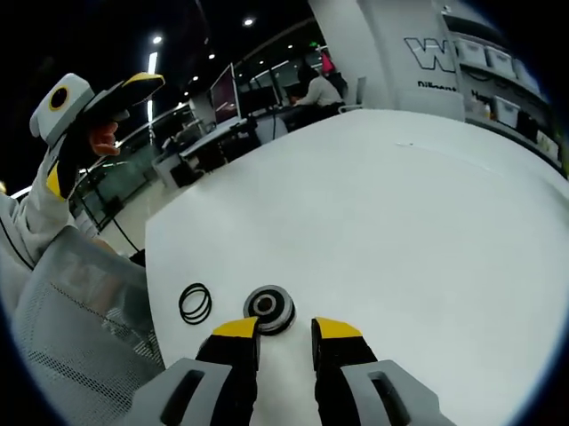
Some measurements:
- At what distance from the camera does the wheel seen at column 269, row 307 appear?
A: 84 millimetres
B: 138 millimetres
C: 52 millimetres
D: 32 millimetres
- B: 138 millimetres
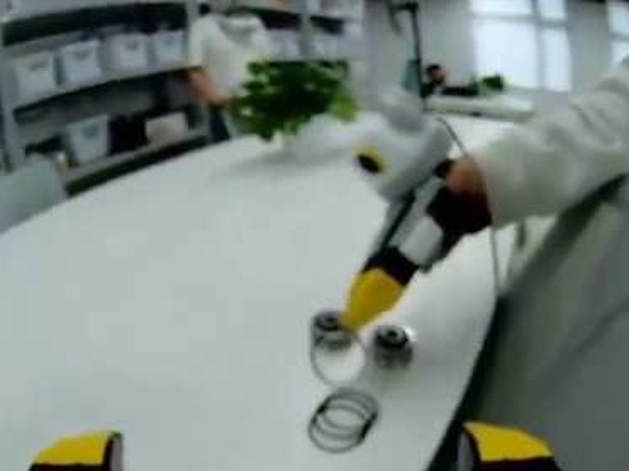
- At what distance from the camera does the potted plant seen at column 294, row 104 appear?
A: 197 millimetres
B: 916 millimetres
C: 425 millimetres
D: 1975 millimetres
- B: 916 millimetres
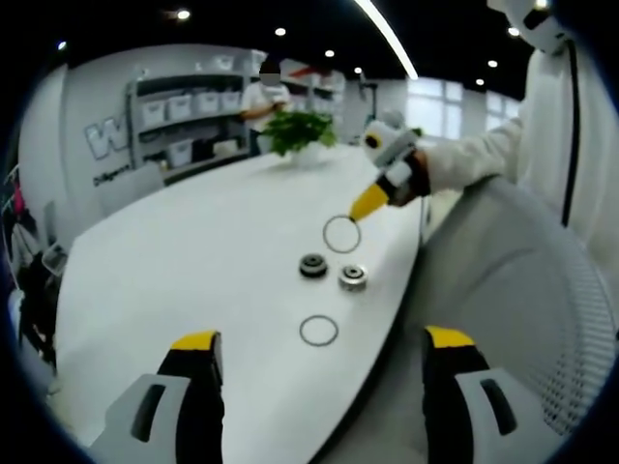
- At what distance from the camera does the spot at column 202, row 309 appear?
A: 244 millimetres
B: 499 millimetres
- A: 244 millimetres
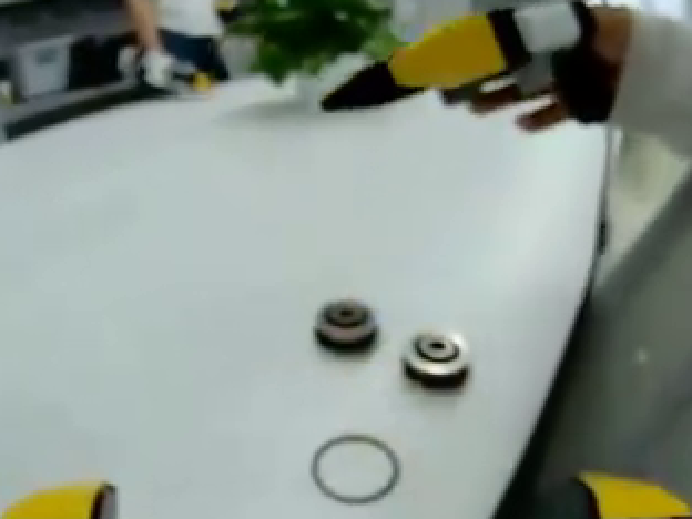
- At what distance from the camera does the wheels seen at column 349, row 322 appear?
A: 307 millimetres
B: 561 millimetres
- A: 307 millimetres
